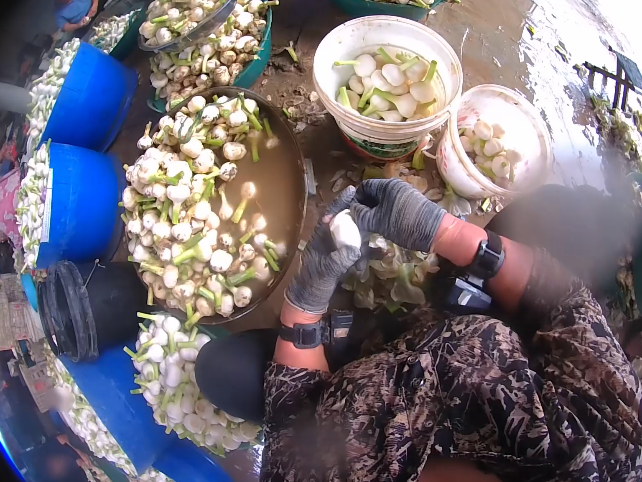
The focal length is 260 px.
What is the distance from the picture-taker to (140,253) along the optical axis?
1.905 feet

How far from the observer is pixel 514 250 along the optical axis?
233 mm

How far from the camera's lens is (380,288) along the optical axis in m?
0.67

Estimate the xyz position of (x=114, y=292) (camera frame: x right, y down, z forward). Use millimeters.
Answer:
(-748, 177, 686)

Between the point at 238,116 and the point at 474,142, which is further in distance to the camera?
the point at 474,142

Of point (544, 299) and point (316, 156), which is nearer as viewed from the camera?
point (544, 299)

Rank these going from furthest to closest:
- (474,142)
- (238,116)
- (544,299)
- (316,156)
(316,156), (474,142), (238,116), (544,299)

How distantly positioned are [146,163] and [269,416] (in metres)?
0.54

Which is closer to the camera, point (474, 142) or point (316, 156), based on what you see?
point (474, 142)

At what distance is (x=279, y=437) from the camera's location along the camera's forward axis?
0.26 m

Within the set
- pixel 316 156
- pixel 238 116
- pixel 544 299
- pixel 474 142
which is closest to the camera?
pixel 544 299

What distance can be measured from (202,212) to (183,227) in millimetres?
65

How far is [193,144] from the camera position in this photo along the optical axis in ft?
1.66

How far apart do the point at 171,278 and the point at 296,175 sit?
39.5cm

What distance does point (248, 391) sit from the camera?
35.1 centimetres

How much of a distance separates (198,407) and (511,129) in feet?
3.68

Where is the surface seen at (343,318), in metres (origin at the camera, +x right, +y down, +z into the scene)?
(0.030, 0.107, 0.343)

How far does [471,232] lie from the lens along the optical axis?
24.8cm

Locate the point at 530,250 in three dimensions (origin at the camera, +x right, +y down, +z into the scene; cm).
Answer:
(24.8, 1.0, 23.0)

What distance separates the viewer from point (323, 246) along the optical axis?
319 mm

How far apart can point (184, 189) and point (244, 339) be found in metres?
0.34

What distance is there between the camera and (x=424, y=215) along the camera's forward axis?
0.26 meters

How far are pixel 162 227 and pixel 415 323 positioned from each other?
56.2 cm
